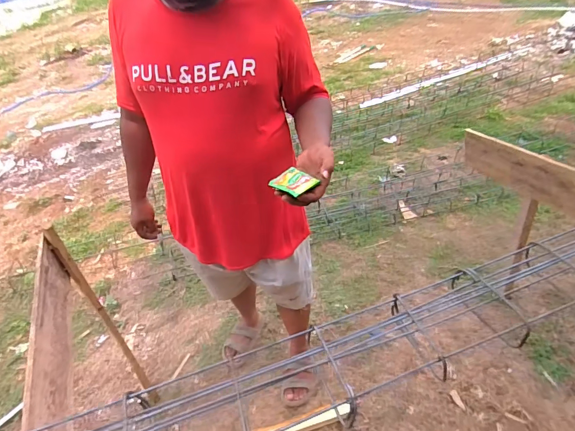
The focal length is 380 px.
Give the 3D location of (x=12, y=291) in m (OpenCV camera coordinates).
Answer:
(-1.535, 0.426, 2.144)

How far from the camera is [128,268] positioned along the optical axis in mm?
2233

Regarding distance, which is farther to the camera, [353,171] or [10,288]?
[353,171]

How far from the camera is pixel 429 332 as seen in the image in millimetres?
1731

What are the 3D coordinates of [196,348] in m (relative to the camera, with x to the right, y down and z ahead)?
(-0.416, 0.610, 1.755)

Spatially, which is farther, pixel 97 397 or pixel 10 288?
pixel 10 288

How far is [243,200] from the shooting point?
100.0 centimetres

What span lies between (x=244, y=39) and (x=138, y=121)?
0.425 meters

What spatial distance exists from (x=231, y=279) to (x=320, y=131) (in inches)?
24.84

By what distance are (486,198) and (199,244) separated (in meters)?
1.926

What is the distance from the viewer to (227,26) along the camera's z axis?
0.812 metres

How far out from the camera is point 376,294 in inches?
74.50

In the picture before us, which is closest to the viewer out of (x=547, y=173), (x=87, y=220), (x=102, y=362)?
(x=547, y=173)

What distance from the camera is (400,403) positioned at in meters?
1.463

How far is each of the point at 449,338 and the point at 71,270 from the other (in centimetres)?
151.6

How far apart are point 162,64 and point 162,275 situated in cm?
151.4

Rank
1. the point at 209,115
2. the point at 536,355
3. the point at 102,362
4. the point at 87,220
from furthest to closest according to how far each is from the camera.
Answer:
the point at 87,220
the point at 102,362
the point at 536,355
the point at 209,115

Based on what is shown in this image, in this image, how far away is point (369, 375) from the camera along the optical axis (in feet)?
5.305

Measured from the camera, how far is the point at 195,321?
1.876 metres

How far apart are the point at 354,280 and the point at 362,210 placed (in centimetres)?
51.0

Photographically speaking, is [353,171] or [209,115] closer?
[209,115]

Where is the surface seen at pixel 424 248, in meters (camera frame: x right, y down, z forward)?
(0.746, 0.181, 2.095)

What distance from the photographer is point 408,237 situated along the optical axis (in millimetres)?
2172
